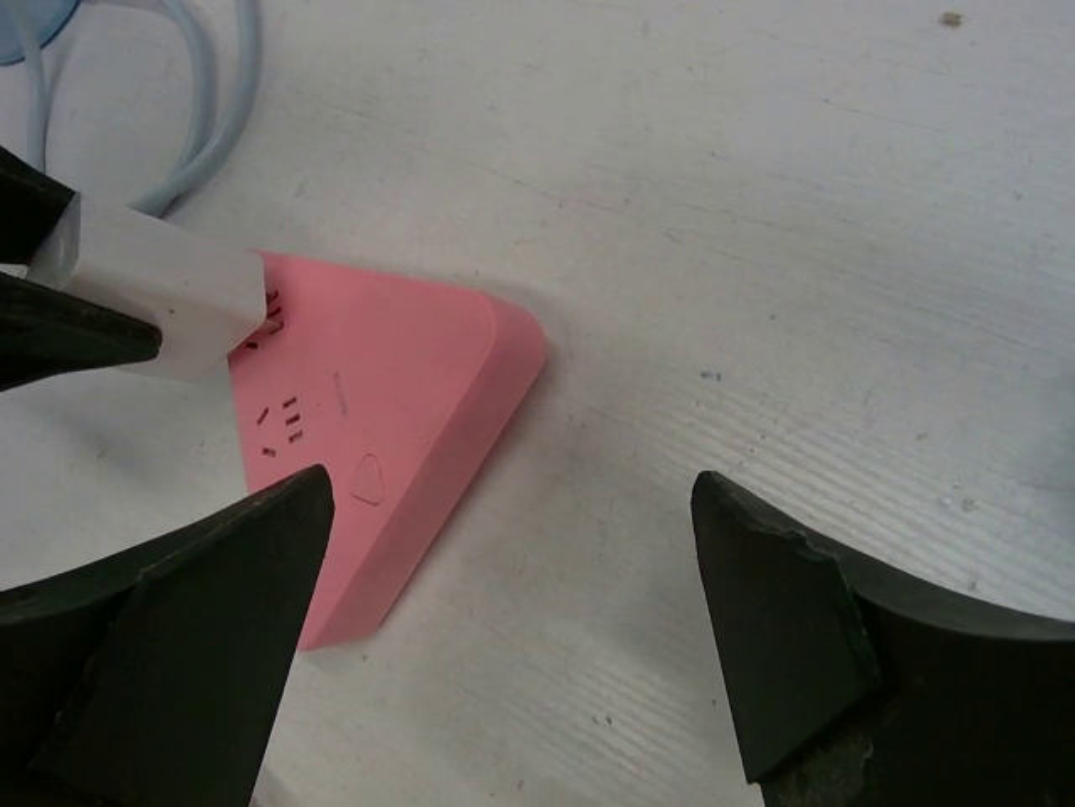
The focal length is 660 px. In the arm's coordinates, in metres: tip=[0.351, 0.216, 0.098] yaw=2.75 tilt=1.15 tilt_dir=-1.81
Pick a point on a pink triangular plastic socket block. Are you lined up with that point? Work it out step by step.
Pink triangular plastic socket block: at (390, 379)
Spot straight below the gripper: (593, 515)
Offset right in the picture ~ -0.053 m
Offset up in the picture ~ 0.040 m
Picture right, in the arm's axes = (cos(yaw), sin(yaw)) = (cos(2.75), sin(2.75)) = (-0.924, 0.382)
Picture up, in the arm's axes = (-sin(yaw), cos(yaw)) = (-0.382, -0.924)
Move = offset right * picture right + offset up * picture up = -0.053 * (-0.924, 0.382) + 0.040 * (-0.382, -0.924) = (0.034, -0.057) m
New position = tip + move = (0.351, 0.216) + (0.034, -0.057) = (0.385, 0.159) m
Length of the move = sqrt(0.034**2 + (-0.057)**2) = 0.066 m
Lined up (within 0.02 m)? 0.066 >= 0.02, so no
